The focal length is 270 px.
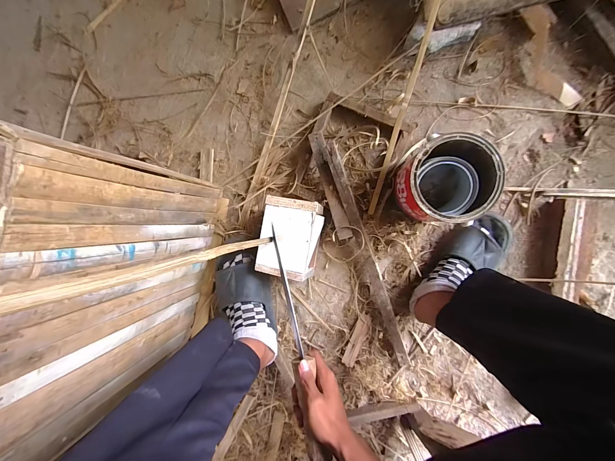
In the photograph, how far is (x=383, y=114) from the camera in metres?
0.594

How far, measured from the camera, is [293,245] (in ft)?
1.742

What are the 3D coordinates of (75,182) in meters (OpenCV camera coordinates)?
(-0.260, -0.054, 0.299)

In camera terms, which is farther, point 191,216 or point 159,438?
point 191,216

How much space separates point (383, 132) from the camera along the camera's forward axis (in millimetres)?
593

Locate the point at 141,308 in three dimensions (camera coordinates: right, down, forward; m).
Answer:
(-0.286, 0.134, 0.462)

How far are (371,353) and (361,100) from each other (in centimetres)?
60.2

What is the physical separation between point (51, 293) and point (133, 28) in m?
0.862

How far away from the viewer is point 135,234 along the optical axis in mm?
404

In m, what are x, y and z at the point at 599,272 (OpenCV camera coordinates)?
(0.633, 0.091, 0.580)

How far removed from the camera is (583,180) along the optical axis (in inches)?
22.93

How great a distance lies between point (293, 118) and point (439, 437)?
2.391ft

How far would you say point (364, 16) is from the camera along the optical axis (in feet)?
2.042

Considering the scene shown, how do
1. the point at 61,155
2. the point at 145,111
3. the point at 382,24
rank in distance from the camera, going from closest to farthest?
the point at 61,155
the point at 382,24
the point at 145,111

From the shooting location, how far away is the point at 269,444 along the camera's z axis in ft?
2.239

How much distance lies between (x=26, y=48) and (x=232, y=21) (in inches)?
24.81

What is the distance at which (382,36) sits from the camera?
2.020 ft

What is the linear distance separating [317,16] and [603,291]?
2.920 feet

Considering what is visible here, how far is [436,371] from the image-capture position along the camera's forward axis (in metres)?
0.636

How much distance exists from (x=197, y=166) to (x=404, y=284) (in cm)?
59.3

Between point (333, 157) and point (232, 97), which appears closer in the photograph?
point (333, 157)

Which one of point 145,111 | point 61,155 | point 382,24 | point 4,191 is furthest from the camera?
point 145,111

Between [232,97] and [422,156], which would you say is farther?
[232,97]
